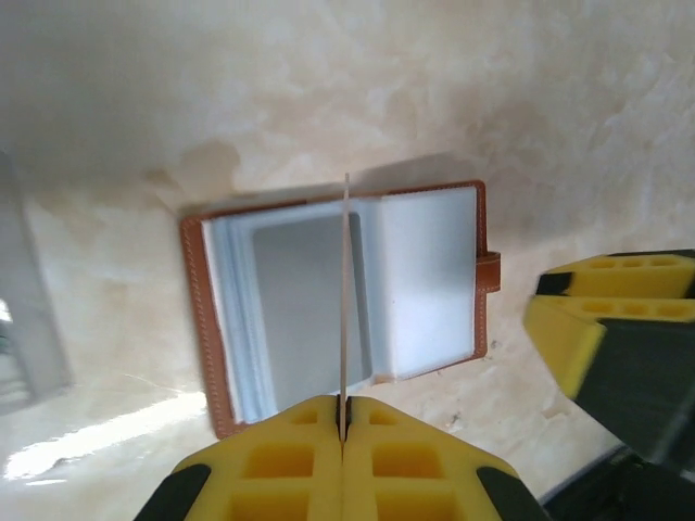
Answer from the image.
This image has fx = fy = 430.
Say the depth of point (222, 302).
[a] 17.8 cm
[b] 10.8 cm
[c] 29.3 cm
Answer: a
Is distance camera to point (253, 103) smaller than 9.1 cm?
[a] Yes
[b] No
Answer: b
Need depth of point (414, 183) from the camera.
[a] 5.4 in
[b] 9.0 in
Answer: b
